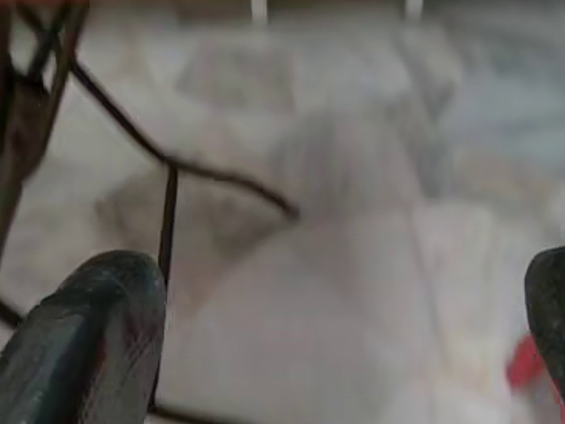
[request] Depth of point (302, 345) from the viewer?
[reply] about 0.831 m
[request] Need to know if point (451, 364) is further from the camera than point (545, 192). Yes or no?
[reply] no
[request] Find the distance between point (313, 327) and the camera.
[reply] about 0.844 m
